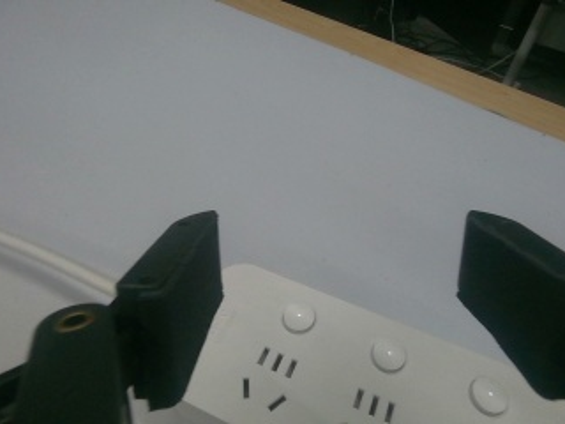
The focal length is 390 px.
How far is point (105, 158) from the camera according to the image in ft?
0.927

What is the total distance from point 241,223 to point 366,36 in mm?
322

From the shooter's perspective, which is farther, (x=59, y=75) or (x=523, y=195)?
(x=59, y=75)

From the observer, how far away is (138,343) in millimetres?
69

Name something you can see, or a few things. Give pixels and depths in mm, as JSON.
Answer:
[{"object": "round buttons", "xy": [301, 317], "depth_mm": 170}]

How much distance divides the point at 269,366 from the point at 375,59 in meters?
0.354

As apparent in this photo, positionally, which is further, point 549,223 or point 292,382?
point 549,223

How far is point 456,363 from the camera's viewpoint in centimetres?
15.9

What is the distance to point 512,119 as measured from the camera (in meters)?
0.349

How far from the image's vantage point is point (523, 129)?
1.056ft

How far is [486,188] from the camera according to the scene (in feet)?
0.899

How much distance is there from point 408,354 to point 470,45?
6.426ft

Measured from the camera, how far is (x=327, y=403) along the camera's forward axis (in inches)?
5.83

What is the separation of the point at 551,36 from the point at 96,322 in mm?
1653

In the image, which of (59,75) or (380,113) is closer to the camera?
(380,113)

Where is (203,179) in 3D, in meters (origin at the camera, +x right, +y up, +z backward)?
(-0.055, 0.023, -0.272)

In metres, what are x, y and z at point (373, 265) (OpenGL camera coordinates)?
(0.055, -0.032, -0.228)

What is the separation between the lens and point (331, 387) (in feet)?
0.499
